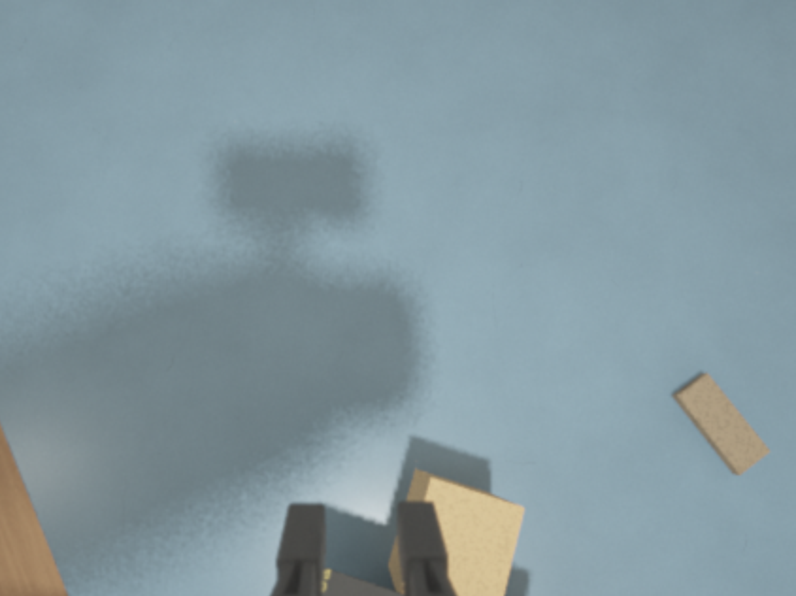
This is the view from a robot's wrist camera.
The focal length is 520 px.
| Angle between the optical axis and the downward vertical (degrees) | 16° |
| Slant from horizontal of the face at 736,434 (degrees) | 0° |
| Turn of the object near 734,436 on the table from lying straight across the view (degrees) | 55° |
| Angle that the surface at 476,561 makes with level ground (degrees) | 0° |
